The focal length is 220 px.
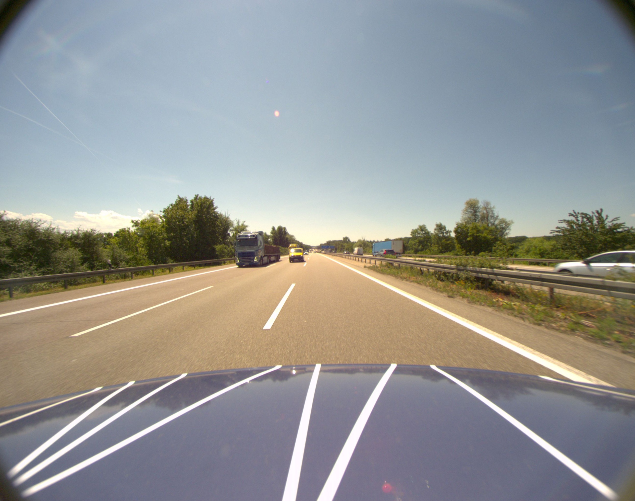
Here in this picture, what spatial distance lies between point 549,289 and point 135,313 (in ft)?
35.4

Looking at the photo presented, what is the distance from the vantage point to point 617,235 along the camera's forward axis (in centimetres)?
2679

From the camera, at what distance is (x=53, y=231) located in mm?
13603

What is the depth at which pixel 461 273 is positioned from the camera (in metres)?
8.09

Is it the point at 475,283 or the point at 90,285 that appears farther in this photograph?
the point at 90,285

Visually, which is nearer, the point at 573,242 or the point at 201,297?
the point at 201,297

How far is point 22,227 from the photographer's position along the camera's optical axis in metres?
12.4

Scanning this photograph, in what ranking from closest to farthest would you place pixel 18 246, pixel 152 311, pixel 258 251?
pixel 152 311, pixel 18 246, pixel 258 251

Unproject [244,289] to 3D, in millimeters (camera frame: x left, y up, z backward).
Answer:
(3287, -1618, -9847)

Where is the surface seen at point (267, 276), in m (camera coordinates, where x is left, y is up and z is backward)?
(3.41, -1.55, -14.93)

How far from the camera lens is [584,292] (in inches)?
173

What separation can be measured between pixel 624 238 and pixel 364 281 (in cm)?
3665

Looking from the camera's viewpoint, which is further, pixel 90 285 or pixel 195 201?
pixel 195 201

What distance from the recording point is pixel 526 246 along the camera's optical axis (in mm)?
32263

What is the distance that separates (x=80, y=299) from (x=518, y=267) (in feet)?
105

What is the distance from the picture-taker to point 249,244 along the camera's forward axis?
82.7 feet

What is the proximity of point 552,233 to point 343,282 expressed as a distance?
36.2m

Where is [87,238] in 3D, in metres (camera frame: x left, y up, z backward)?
(16.27, 1.01, -15.70)

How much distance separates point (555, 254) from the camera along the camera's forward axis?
25.1m

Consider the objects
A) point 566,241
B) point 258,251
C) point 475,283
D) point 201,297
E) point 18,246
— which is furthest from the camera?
point 566,241

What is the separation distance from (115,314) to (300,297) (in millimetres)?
5462

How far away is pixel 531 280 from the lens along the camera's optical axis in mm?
5517

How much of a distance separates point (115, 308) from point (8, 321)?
7.33ft
